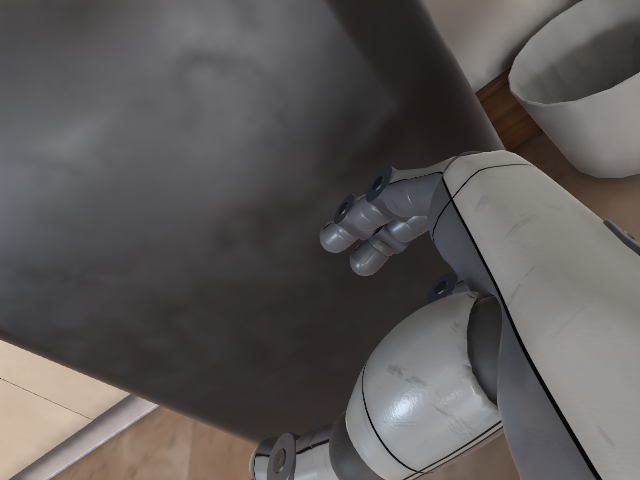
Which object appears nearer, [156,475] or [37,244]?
[37,244]

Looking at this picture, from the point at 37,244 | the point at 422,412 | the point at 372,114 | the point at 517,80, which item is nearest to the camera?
the point at 422,412

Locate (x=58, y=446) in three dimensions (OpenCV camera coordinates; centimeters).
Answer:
(-45.8, 36.2, 87.0)

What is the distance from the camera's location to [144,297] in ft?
0.984

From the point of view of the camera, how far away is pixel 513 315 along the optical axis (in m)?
0.088

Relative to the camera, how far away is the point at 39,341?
0.312m

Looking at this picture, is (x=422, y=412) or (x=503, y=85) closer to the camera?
(x=422, y=412)

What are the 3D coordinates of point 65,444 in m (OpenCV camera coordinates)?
(-0.439, 0.353, 0.857)

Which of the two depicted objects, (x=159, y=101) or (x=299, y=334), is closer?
(x=159, y=101)

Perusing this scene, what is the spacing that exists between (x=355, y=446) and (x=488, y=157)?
0.260ft

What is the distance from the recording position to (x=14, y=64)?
0.208 meters

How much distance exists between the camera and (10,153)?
232 mm

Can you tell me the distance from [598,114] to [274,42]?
306mm

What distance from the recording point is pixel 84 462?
789 millimetres

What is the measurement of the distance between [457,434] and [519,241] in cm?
4.0

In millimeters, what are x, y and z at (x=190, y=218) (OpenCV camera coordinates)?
(-70, -12, 269)

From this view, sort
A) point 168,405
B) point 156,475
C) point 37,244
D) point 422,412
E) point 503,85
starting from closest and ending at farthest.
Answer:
1. point 422,412
2. point 37,244
3. point 168,405
4. point 503,85
5. point 156,475

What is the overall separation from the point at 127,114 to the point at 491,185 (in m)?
0.176

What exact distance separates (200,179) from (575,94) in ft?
1.435

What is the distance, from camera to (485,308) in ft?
0.319

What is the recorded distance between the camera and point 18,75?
0.211 meters

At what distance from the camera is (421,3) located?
0.781ft
